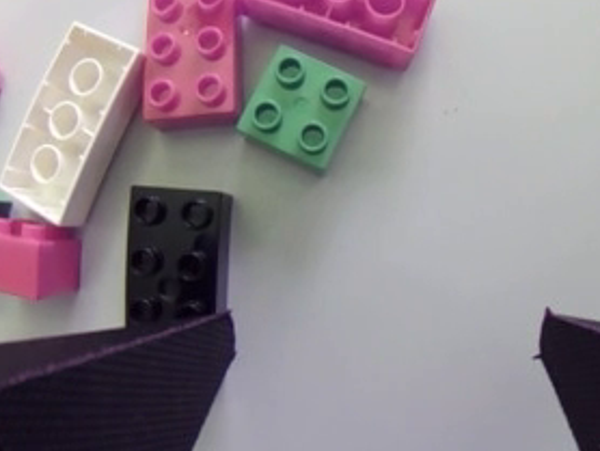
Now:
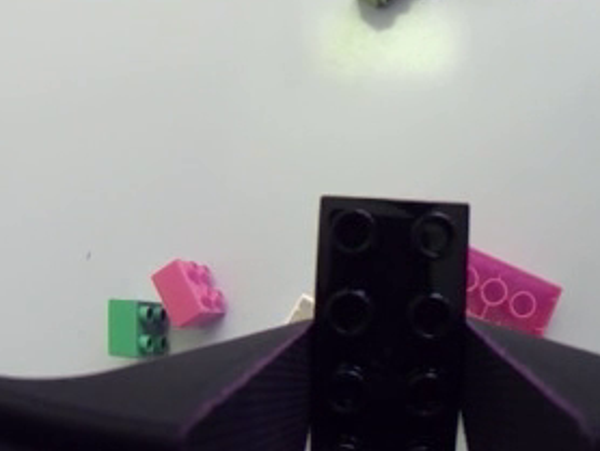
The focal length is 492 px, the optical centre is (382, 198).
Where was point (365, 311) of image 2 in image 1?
moved
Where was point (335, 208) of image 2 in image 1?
moved
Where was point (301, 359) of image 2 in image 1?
on the gripper
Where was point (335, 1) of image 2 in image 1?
out of view
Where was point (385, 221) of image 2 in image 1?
moved
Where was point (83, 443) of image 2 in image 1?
on the gripper
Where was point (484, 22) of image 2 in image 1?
out of view
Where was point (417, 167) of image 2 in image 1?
out of view
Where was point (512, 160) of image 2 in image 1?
out of view
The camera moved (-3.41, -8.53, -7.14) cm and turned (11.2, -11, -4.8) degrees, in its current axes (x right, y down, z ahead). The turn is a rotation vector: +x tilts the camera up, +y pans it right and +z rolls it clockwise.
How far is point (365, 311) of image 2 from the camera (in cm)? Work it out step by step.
In image 1: it moved, so can't triangulate
Estimated depth ≈ 9.6 cm
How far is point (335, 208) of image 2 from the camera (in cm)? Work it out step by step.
In image 1: it moved, so can't triangulate
Estimated depth ≈ 10.3 cm
